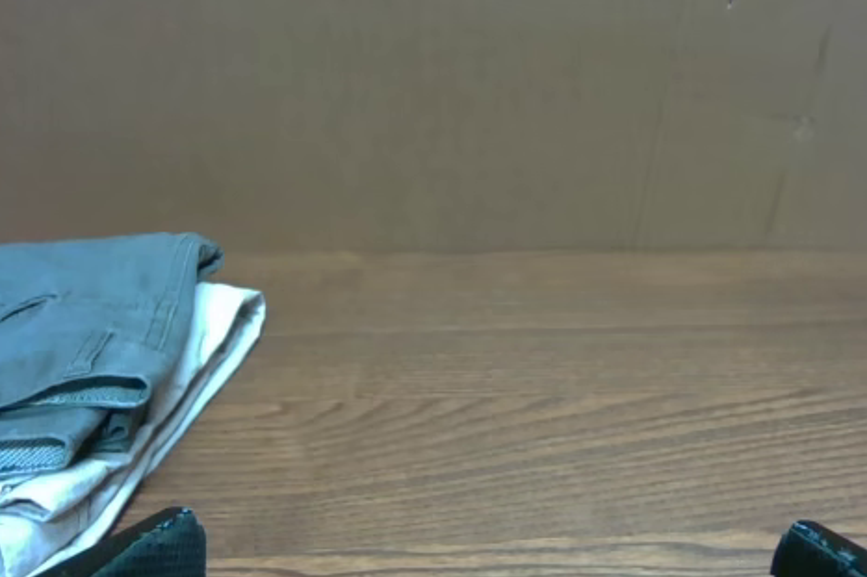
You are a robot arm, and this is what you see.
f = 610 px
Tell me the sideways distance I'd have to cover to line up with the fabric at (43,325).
Left by 24.2 cm

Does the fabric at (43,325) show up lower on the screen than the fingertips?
No

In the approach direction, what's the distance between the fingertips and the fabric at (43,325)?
Approximately 21.7 cm

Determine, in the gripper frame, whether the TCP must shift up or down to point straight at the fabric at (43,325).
Down

